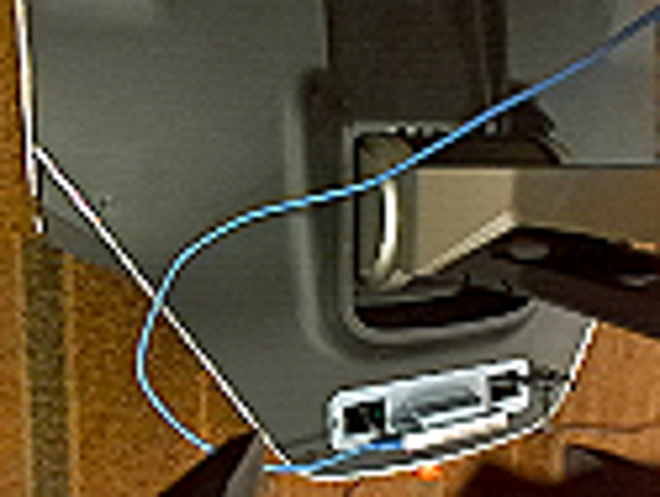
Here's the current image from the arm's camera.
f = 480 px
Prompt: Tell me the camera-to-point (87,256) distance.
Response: Around 40.6 cm.

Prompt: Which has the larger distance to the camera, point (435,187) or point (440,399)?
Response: That would be point (440,399).

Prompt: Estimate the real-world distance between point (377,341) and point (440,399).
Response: ~11.2 cm

